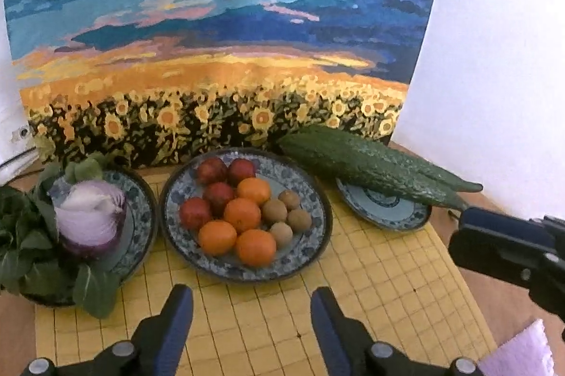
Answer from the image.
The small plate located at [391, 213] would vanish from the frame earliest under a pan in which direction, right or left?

Left

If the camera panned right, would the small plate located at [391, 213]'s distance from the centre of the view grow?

No

